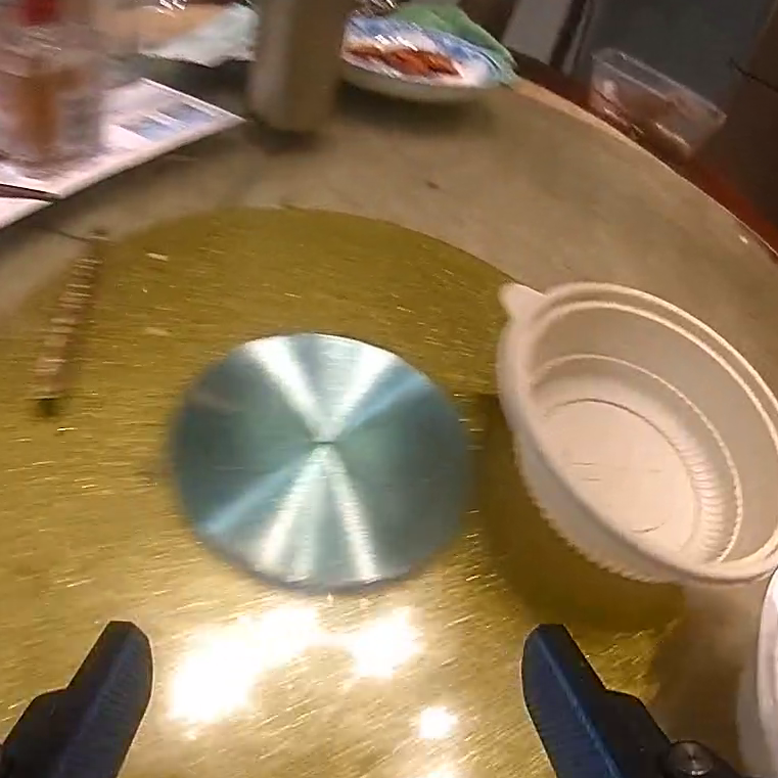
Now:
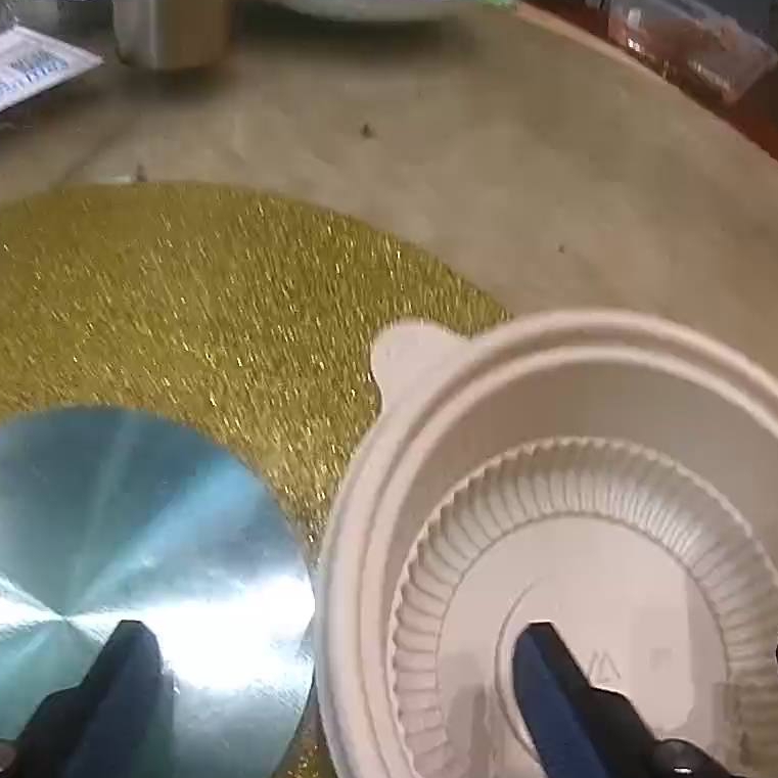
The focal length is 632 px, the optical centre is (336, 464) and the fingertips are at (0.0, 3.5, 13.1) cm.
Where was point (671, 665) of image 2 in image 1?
[673, 505]
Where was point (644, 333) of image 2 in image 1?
[638, 298]
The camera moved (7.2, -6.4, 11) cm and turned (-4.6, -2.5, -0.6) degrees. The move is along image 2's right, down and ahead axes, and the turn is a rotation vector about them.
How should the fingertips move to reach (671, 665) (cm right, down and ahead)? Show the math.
Same point in image 1: (673, 505)
Lens distortion: too large to triangulate
Estimated depth ≈ 14.3 cm
Right of the camera ≈ 8.8 cm
Down from the camera ≈ 5.3 cm
Offset = (right, down, depth) - fingertips = (8.8, 5.3, 14.3) - (0.0, 3.5, 13.1) = (8.8, 1.8, 1.2) cm
If I closed now, would that point be between the fingertips? no
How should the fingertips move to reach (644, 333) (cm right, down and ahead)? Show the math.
Same point in image 1: (638, 298)
Lens distortion: too large to triangulate
Estimated depth ≈ 13.6 cm
Right of the camera ≈ 7.4 cm
Down from the camera ≈ -3.1 cm
Offset = (right, down, depth) - fingertips = (7.4, -3.1, 13.6) - (0.0, 3.5, 13.1) = (7.4, -6.6, 0.5) cm
If I closed now, would that point be between the fingertips? no
